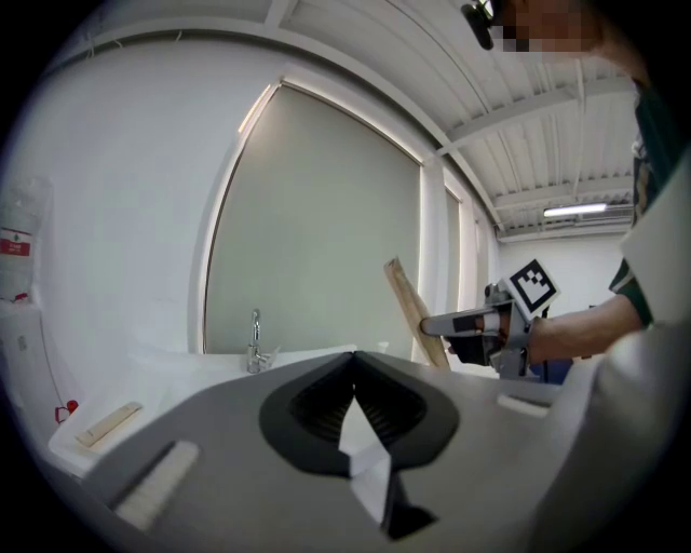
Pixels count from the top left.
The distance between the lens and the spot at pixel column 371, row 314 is 3.6 feet.
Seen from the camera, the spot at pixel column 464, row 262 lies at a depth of 6.7 feet.
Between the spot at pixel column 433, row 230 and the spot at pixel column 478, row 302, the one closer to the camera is the spot at pixel column 433, row 230.
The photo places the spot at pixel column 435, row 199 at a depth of 4.7 feet.
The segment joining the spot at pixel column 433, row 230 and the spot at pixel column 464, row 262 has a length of 3.6 feet.
